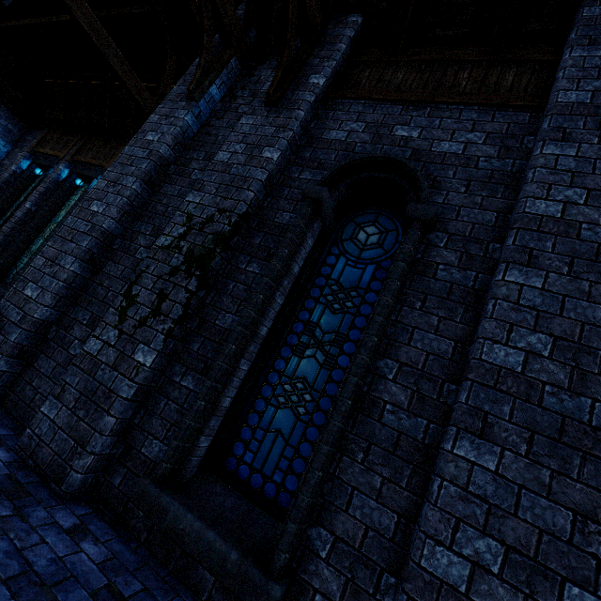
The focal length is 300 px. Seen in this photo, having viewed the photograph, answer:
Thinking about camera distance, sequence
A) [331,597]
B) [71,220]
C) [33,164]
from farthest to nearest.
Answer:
[33,164], [71,220], [331,597]

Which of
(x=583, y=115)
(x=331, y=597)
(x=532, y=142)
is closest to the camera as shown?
(x=331, y=597)

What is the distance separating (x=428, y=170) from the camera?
142 inches

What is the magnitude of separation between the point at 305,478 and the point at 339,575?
730 millimetres

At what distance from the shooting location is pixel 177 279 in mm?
3549

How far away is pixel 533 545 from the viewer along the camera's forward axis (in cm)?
188

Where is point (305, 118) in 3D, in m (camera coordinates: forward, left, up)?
(4.31, -0.07, 2.61)

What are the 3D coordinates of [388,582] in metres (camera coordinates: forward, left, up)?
(2.20, -0.64, -2.07)

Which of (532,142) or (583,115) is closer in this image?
(583,115)

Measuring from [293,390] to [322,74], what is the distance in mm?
4490

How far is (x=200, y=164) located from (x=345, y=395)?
4212 millimetres

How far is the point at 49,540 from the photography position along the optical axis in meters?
2.31

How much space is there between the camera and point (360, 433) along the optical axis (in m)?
2.65

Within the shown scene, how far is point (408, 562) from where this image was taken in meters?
2.05

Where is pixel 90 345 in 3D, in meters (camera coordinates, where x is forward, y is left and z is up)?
(3.48, 2.43, -0.52)

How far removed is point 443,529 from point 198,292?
3090 mm

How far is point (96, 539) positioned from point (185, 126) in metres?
5.50

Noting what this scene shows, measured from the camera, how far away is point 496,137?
3539 millimetres

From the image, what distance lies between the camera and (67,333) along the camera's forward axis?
159 inches

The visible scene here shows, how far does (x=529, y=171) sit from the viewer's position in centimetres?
298

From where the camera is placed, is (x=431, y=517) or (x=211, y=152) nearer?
(x=431, y=517)

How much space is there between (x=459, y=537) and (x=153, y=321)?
3.32 m

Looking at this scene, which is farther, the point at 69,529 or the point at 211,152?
the point at 211,152
